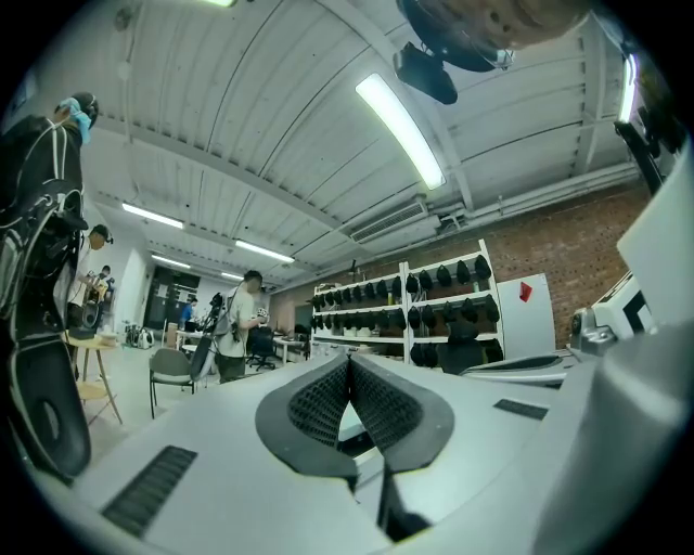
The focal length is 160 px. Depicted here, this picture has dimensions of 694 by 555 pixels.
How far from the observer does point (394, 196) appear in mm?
2185

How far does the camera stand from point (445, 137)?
3.799 feet

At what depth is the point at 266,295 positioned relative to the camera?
17.072ft

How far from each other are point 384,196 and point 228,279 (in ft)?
16.08

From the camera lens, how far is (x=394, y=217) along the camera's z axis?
7.882 ft

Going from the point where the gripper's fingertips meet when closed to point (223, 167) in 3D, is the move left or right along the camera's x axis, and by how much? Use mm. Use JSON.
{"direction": "left", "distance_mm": 1518}

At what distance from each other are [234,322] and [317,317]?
6.799 feet

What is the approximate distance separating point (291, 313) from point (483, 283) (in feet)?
16.02

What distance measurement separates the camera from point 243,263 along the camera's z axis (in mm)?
4478

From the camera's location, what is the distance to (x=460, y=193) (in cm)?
201.3

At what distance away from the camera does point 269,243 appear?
11.751 feet

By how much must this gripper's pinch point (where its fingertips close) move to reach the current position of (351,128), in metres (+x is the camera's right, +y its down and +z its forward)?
(0.047, -1.552, 1.227)

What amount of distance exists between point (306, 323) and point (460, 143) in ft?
14.97

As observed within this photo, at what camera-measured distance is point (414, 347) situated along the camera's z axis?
70.27 inches

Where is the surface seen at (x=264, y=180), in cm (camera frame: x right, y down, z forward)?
(-112.1, -129.4, 191.1)

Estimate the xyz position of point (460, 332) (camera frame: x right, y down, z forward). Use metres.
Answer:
(0.990, 0.497, 1.219)

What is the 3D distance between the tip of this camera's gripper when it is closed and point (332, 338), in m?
2.97

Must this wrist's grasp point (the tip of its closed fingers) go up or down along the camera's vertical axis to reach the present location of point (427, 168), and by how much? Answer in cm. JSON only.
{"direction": "up", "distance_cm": 110.1}

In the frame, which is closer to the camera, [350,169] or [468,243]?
[350,169]

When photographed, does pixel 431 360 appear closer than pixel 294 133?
No

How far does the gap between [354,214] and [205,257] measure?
4.62 metres

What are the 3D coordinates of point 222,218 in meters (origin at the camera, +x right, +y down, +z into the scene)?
(-2.377, -1.097, 2.623)

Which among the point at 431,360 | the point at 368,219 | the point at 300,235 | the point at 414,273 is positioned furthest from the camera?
the point at 300,235

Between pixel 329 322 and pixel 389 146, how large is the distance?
9.289 ft

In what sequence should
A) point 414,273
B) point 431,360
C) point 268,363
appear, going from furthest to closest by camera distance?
point 268,363
point 414,273
point 431,360

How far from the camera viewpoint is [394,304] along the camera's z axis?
2.47 metres
